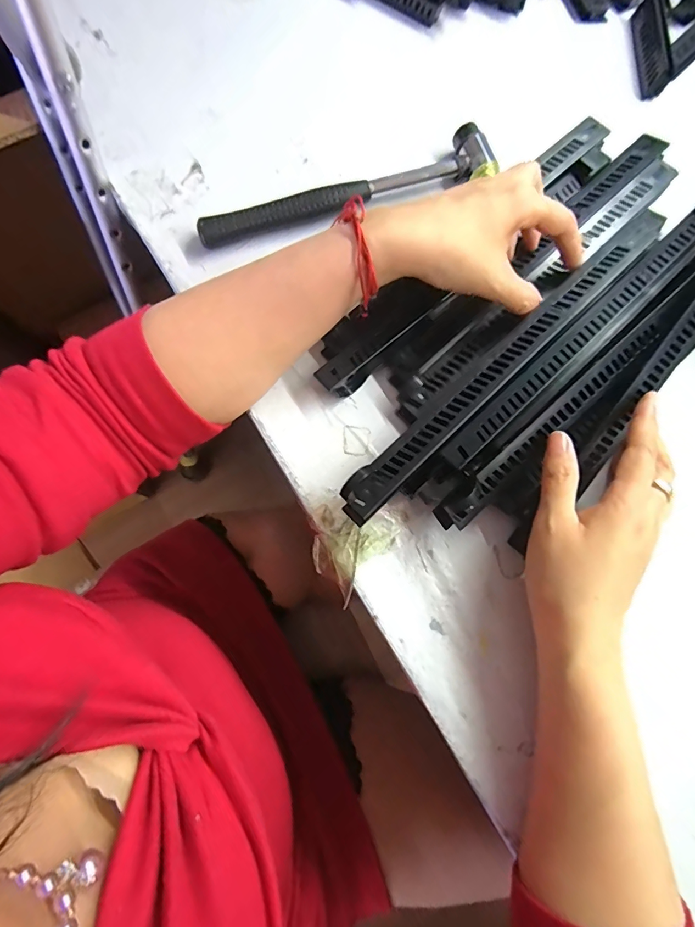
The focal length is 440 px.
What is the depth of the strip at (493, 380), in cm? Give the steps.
Opposite edges: (346, 511), (636, 231)
Real span ≈ 27.0 cm
Span in the image = √((636 − 346)² + (511 − 231)²) = 403 px
Distance from the camera = focal length × real span / span in the image = 440 × 27.0 / 403 = 29.5 cm
